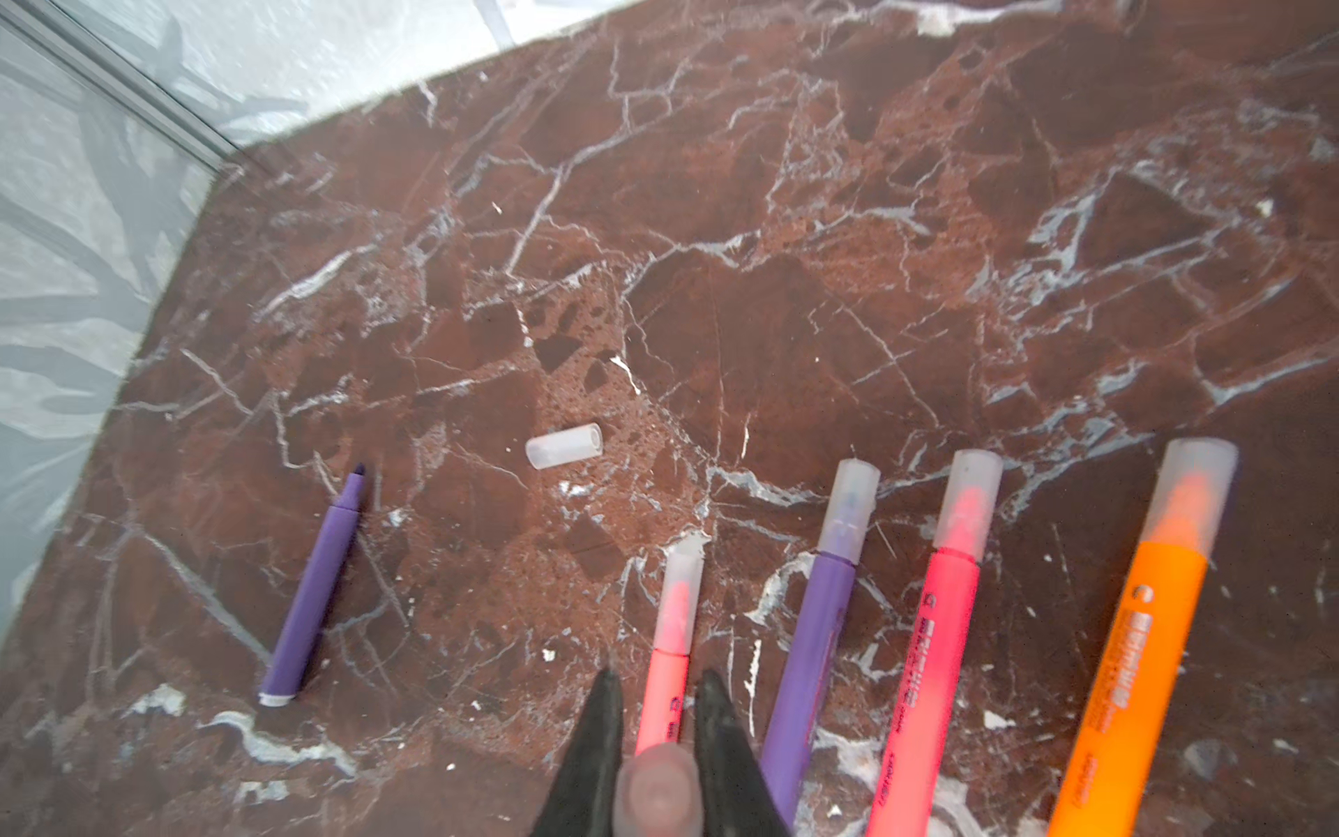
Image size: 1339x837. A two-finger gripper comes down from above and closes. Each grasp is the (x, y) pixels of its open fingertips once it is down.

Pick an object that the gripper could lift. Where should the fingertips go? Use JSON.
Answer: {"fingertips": [[641, 598], [725, 614]]}

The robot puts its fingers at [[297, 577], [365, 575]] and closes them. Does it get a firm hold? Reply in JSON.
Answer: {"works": true}

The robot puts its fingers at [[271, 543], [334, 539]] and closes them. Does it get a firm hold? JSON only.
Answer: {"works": false, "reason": "finger_hits_object"}

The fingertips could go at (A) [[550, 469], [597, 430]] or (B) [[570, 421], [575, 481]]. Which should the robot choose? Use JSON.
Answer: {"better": "B", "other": "too_narrow"}

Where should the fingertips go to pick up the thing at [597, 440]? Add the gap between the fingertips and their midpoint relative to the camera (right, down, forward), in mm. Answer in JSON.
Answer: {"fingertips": [[568, 416], [572, 485]], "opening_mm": 35, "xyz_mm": [-42, 14, 242]}

